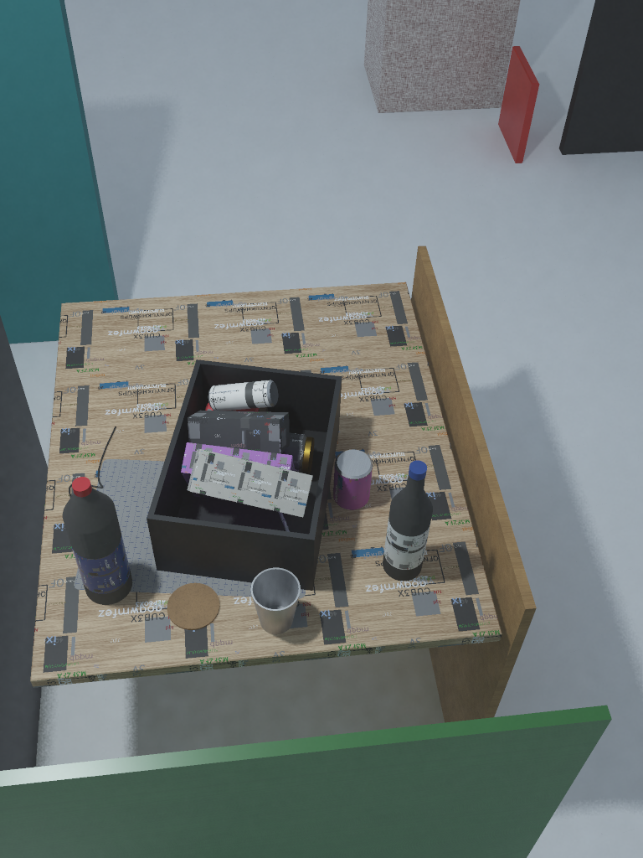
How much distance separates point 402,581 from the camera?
180.2cm

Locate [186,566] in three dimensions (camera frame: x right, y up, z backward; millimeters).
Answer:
(-254, -259, -1780)

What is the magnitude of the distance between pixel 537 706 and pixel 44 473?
1.493 metres

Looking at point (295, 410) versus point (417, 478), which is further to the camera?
point (295, 410)

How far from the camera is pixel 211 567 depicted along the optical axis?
1.771 m

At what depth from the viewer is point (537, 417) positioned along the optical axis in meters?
3.101

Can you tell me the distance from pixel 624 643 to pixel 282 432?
4.256 ft

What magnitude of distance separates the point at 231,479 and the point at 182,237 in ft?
7.222

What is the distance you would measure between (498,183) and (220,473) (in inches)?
106.25

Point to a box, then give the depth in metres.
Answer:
(240, 430), 1.831 metres

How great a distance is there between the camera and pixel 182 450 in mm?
1852

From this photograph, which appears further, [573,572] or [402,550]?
[573,572]

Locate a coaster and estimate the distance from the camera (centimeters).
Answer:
(192, 606), 175.1 centimeters

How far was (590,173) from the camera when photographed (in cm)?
401.0

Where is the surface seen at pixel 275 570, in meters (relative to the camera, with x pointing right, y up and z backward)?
(-0.083, -0.251, -1.688)

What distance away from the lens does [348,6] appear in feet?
16.211

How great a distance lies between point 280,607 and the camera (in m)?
1.755

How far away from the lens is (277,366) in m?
2.165

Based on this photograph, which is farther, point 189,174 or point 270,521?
point 189,174
